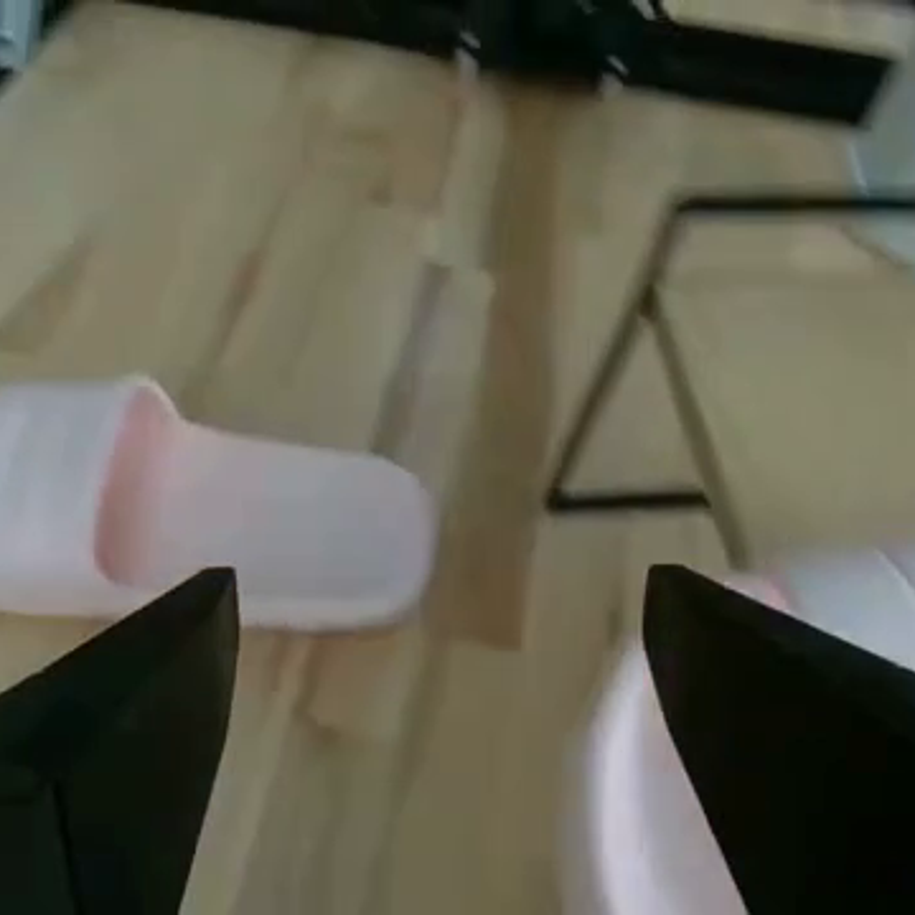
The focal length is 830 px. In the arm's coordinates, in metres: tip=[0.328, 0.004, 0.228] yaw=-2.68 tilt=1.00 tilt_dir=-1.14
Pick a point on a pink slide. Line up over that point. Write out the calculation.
Pink slide: at (57, 496)
Going straight down, the gripper lands at: (369, 900)
Error right in the image ~ -0.125 m
Error up in the image ~ 0.129 m
Image right, in the arm's axes = (cos(yaw), sin(yaw)) = (cos(-2.68), sin(-2.68)) = (-0.895, -0.445)
Image up, in the arm's axes = (-sin(yaw), cos(yaw)) = (0.445, -0.895)
Move = error right * image right + error up * image up = -0.125 * (-0.895, -0.445) + 0.129 * (0.445, -0.895) = (0.169, -0.060) m
Target = tip + move = (0.328, 0.004) + (0.169, -0.060) = (0.497, -0.056) m
Distance to move = sqrt(0.169**2 + (-0.060)**2) = 0.179 m
Lined up already (within 0.02 m)? 0.179 >= 0.02, so no
